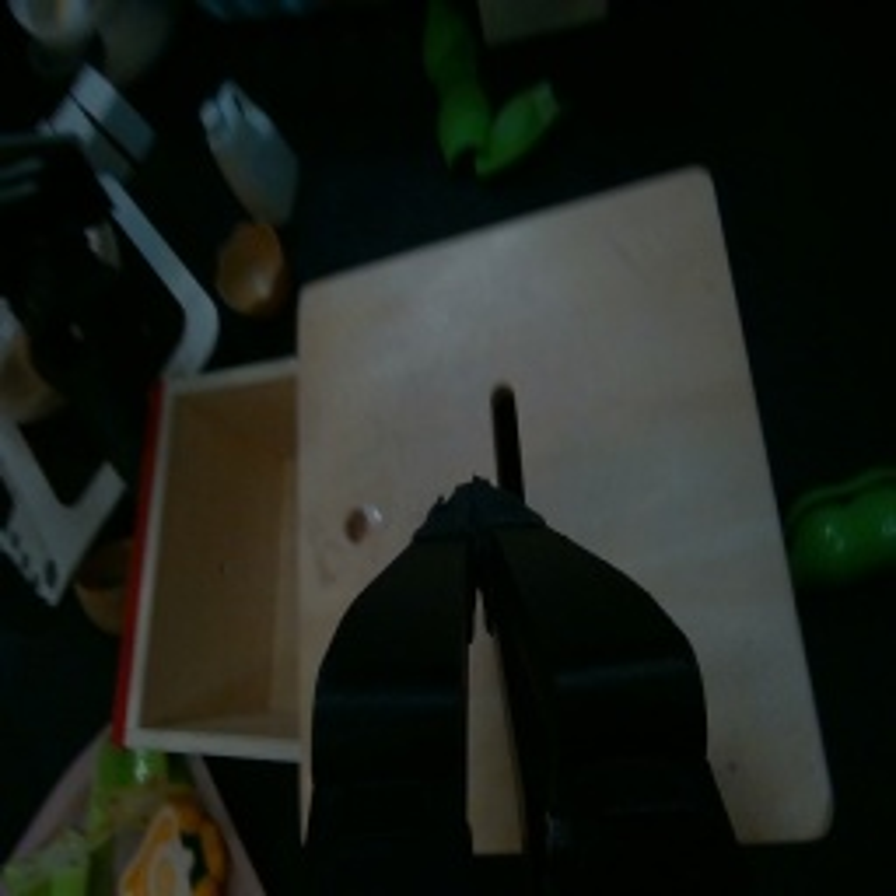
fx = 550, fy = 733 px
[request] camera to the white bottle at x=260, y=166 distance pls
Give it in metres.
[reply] Roughly 0.327 metres.
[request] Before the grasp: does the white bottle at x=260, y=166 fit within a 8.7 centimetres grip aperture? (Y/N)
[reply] Y
